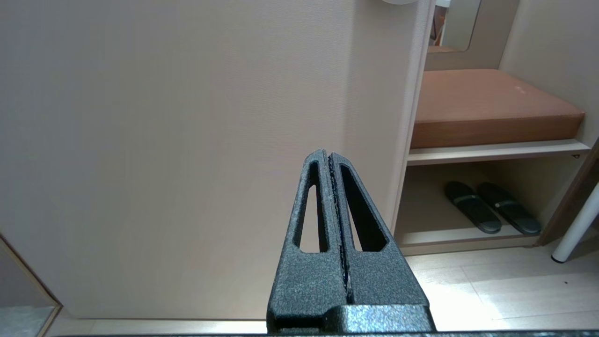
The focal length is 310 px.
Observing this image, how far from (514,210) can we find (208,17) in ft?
3.79

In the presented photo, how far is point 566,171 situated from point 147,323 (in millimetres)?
1353

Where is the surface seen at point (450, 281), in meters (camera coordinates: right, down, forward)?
(0.482, 0.341, 0.968)

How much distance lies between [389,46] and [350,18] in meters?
0.07

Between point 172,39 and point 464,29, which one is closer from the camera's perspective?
point 172,39

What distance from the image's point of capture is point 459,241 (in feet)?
3.39

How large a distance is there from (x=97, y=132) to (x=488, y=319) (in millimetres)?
1092

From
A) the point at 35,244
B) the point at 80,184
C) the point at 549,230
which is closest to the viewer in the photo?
the point at 80,184

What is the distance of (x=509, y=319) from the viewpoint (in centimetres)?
86.9

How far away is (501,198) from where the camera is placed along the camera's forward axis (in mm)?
1116

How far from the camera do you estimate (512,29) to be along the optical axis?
1.09 m

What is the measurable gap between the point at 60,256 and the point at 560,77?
1.50 meters

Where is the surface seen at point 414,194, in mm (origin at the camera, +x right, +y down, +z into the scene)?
(454, 78, 1200)

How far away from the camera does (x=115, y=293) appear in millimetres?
815

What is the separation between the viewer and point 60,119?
53.2 cm

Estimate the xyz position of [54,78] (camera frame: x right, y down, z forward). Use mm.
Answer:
(-406, -159, 491)

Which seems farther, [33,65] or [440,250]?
[440,250]

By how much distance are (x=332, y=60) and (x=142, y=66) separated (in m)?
0.30

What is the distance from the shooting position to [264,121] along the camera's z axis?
537 mm

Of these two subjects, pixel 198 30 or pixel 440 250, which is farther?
pixel 440 250

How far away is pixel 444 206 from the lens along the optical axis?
1.15 m

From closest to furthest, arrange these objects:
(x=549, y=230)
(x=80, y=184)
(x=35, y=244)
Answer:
(x=80, y=184)
(x=35, y=244)
(x=549, y=230)

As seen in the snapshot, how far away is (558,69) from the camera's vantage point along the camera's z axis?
3.070 ft
